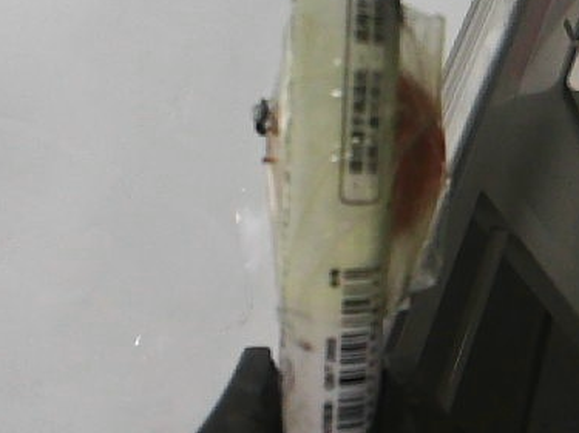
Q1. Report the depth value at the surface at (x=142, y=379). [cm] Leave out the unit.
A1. 24.8

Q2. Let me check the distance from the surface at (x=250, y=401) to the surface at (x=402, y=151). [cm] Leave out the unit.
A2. 4.1

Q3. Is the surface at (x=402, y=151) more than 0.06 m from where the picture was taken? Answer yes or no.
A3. yes

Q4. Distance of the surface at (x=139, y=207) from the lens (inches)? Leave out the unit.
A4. 10.4

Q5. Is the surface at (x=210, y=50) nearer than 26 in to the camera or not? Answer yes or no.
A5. yes

